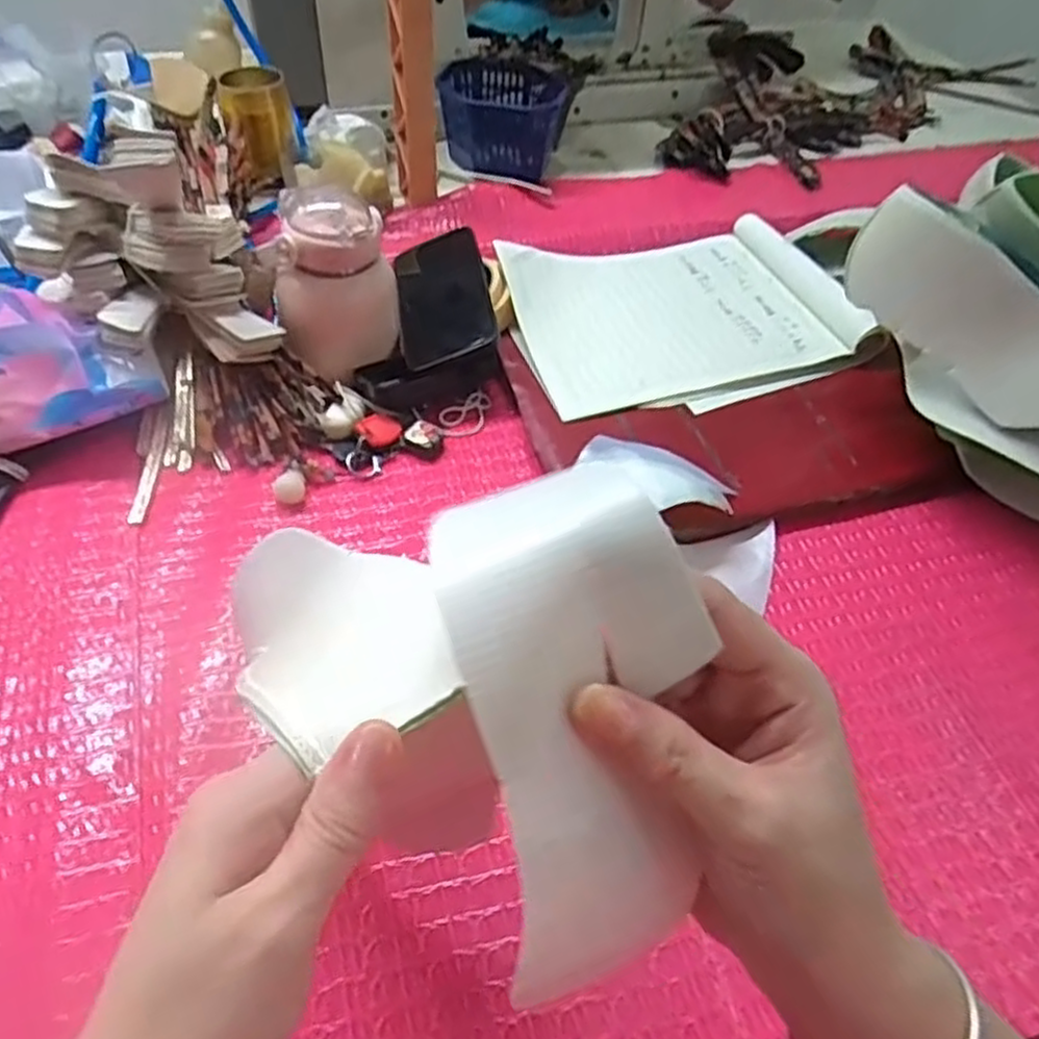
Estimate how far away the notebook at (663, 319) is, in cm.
64.4
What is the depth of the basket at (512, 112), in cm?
79.9
